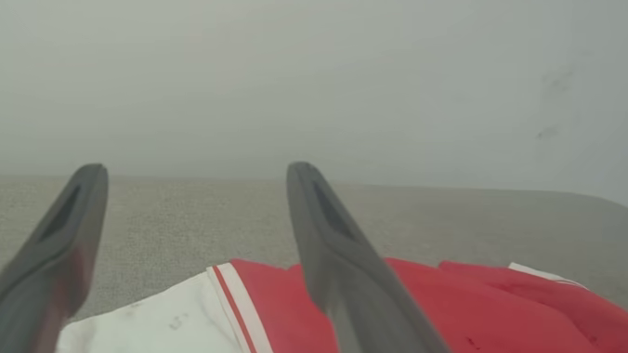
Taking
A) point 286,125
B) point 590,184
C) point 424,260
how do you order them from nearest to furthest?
point 424,260
point 286,125
point 590,184

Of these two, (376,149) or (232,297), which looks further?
(376,149)

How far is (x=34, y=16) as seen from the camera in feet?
1.602

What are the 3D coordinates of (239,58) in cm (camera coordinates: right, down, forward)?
(-10.2, -16.3, 61.5)

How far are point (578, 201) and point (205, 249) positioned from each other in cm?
53.1

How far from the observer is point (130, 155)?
61.9cm

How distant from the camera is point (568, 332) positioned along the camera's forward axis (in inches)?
11.88

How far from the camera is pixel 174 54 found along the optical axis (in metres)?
0.577

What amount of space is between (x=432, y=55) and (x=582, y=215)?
0.956 ft

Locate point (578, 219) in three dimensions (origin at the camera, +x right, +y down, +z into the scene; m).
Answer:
(0.304, 0.049, 0.603)

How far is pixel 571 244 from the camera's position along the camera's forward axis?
0.530 meters

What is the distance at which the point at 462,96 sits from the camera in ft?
2.579

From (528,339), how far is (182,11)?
0.496 m

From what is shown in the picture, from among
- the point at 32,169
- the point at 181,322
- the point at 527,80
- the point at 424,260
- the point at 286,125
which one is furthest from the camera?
the point at 527,80

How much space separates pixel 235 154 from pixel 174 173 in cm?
9.7

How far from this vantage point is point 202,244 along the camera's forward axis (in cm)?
36.3

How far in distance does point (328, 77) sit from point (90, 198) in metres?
0.618

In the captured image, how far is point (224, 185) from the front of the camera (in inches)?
18.70

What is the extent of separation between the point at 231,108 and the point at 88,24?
226mm

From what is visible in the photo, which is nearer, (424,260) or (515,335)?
(515,335)

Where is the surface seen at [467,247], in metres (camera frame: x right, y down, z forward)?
(0.139, 0.065, 0.464)

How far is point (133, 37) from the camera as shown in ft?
1.791

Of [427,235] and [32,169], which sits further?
[32,169]
